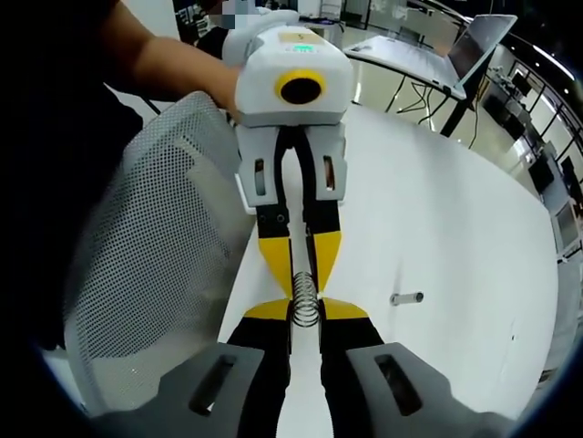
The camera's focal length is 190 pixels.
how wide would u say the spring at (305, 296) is roughly 1.7 cm
